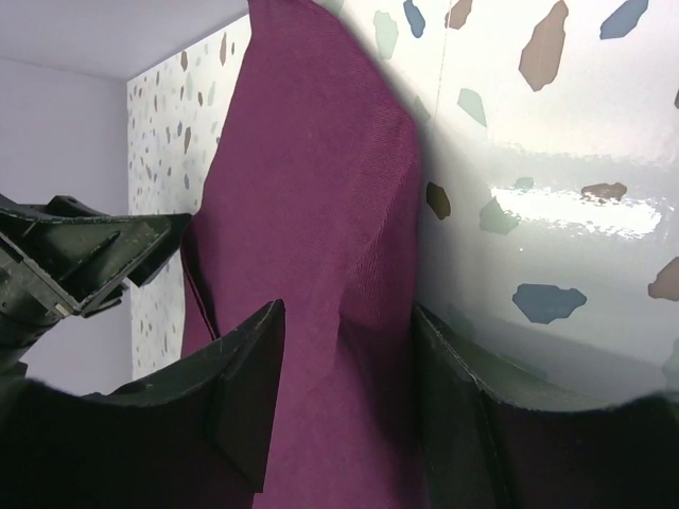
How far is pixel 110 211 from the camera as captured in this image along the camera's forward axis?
625 millimetres

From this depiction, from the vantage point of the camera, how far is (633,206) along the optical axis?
9.5cm

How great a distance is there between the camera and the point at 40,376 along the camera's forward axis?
62.8 centimetres

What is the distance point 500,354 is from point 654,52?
0.277 ft

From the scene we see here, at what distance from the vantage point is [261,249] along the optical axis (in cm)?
24.3

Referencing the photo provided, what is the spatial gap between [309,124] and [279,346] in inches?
4.29

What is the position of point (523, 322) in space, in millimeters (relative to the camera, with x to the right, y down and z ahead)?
(50, 18, 118)

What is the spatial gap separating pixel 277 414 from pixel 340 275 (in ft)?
0.341

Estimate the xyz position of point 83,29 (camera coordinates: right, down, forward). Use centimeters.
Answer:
(-22.6, -19.9, 35.2)

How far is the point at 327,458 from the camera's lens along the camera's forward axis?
0.618ft

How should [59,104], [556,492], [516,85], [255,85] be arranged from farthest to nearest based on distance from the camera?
[59,104] → [255,85] → [516,85] → [556,492]

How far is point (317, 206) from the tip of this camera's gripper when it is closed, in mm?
62

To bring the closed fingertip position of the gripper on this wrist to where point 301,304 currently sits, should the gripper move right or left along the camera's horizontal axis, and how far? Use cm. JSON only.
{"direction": "left", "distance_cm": 2.1}

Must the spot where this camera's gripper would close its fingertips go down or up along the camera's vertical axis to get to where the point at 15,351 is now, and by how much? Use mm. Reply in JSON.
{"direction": "down", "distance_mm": 50}

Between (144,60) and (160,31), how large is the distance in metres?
0.131

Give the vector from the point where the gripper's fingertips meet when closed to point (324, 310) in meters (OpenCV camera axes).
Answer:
(-0.009, 0.004, 0.039)

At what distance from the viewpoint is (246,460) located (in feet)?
0.309

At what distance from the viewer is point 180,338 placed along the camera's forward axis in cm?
41.1

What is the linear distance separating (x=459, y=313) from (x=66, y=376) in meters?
0.719

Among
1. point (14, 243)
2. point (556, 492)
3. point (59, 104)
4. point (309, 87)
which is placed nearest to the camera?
point (556, 492)

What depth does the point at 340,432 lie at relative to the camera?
17.5 cm

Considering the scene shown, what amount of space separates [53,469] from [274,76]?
214 millimetres

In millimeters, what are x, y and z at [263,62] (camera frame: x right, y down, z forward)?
(-46, -108, 225)

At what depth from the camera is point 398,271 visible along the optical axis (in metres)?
0.137

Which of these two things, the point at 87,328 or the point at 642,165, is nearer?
the point at 642,165

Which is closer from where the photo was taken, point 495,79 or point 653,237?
point 653,237
